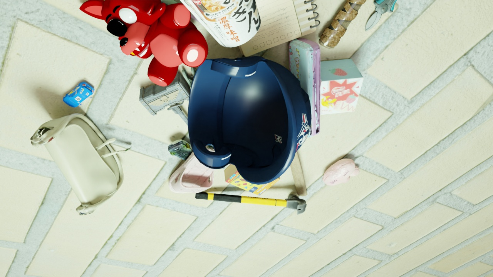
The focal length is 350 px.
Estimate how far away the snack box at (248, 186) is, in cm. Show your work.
Edge pixels: (224, 169), (274, 184)
Physical size parallel to the image plane ≈ 14.4 cm
Size in pixels = √((274 - 224)² + (184 - 169)²) = 52 px
Depth = focal length · physical size / size in pixels = 350 · 14.4 / 52 = 96.9 cm
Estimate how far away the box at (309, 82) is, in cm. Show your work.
Edge pixels: (305, 38), (311, 135)
Physical size parallel to the image plane ≈ 20.7 cm
Size in pixels = √((311 - 305)² + (135 - 38)²) = 97 px
Depth = focal length · physical size / size in pixels = 350 · 20.7 / 97 = 74.7 cm
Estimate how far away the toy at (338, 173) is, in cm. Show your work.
Edge pixels: (324, 182), (354, 161)
Physical size parallel to the image plane ≈ 10.8 cm
Size in pixels = √((354 - 324)² + (182 - 161)²) = 37 px
Depth = focal length · physical size / size in pixels = 350 · 10.8 / 37 = 102.2 cm
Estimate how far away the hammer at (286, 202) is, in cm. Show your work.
Edge pixels: (196, 193), (305, 209)
Physical size parallel to the image plane ≈ 31.8 cm
Size in pixels = √((305 - 196)² + (209 - 193)²) = 110 px
Depth = focal length · physical size / size in pixels = 350 · 31.8 / 110 = 101.2 cm
